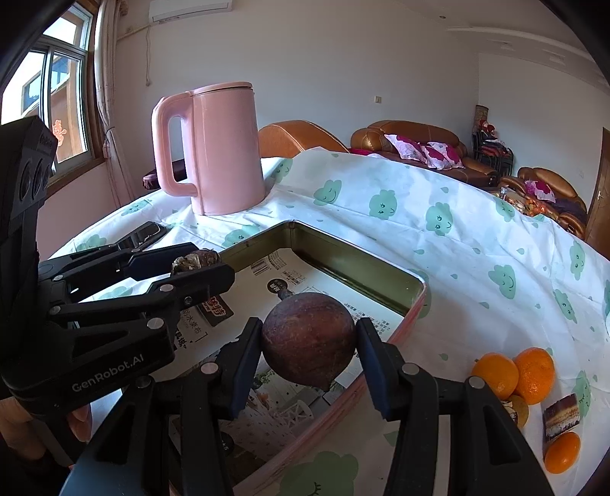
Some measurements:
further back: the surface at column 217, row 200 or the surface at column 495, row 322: surface at column 217, row 200
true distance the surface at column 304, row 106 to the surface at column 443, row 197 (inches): 91.0
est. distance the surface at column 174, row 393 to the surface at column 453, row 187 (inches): 16.1
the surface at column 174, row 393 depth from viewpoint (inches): 2.5
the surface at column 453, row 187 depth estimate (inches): 12.2
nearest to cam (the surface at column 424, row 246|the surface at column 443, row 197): surface at column 424, row 246
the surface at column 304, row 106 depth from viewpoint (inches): 80.3
